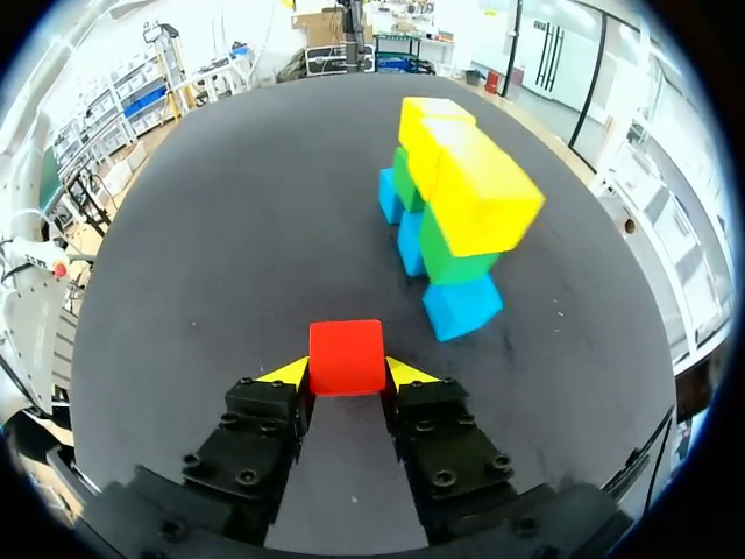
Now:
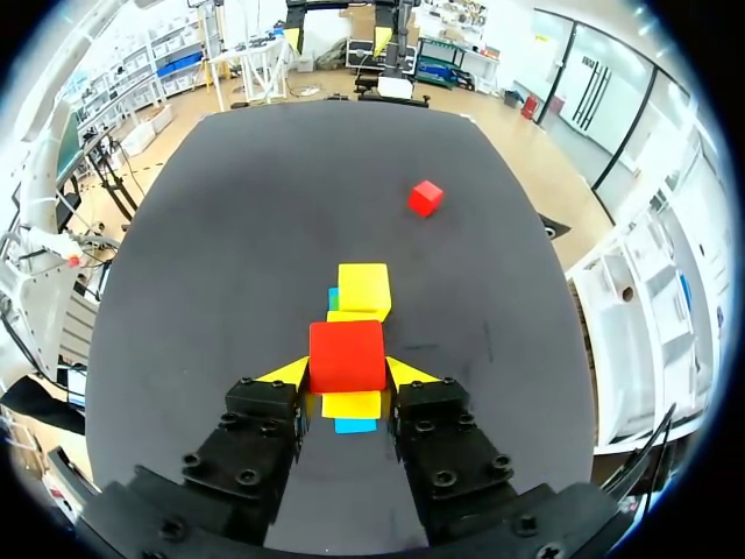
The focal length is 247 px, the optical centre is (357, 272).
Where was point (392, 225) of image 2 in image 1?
hidden
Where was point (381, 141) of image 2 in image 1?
[375, 93]
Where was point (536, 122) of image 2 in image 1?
[501, 95]
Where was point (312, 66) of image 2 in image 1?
[275, 81]
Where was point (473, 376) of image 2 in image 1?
[553, 253]
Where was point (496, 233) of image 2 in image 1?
[510, 143]
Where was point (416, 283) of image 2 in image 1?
hidden
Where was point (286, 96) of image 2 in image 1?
hidden
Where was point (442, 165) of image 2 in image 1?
hidden
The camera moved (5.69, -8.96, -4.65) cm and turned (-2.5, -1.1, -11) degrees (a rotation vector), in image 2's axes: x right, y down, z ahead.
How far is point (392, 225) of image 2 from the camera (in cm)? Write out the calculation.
In image 1: hidden, so can't triangulate
Depth: about 28.1 cm
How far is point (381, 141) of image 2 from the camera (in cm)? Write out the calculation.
In image 1: (375, 93)
Lens distortion: too large to triangulate
Depth: about 37.3 cm
